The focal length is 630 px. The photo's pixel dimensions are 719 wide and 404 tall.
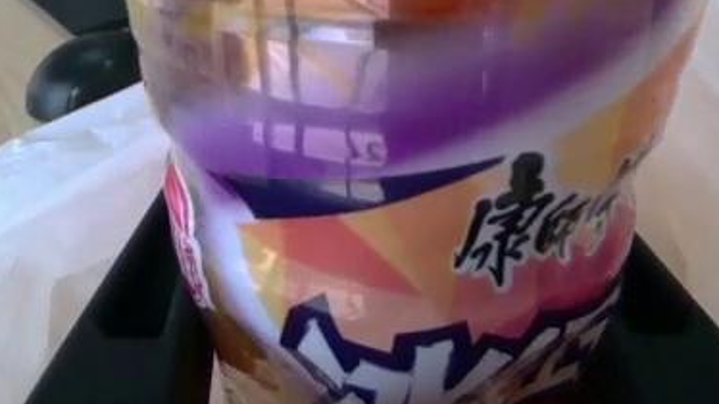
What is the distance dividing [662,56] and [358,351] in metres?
0.045

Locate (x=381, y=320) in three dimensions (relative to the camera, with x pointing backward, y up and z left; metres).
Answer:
(-0.069, -0.013, -0.002)

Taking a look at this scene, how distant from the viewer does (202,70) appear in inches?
2.43

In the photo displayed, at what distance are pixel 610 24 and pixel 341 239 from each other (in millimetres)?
33

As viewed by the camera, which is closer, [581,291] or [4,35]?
[581,291]

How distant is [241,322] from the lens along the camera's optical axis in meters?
0.077

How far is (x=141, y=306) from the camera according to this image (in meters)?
0.085

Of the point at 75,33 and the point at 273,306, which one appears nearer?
the point at 273,306

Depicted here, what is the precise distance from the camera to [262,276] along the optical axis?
71 mm

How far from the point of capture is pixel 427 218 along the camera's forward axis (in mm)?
63

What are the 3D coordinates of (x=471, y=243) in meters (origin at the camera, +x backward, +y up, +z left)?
(-0.065, -0.004, -0.011)

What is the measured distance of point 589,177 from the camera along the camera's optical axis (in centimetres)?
6.7

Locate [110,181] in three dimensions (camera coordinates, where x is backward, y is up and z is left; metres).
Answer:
(-0.168, 0.005, 0.069)

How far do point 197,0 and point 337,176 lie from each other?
2.2cm

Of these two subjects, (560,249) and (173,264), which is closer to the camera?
(560,249)

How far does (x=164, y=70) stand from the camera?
0.215ft

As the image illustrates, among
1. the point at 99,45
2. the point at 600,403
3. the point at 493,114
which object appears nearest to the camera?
the point at 493,114

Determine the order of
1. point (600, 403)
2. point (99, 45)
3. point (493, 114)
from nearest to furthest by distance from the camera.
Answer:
point (493, 114) < point (600, 403) < point (99, 45)

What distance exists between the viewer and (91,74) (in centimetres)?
33.5

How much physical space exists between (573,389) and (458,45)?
0.183ft

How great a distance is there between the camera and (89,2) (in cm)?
44.0

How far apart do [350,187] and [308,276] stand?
0.48 inches
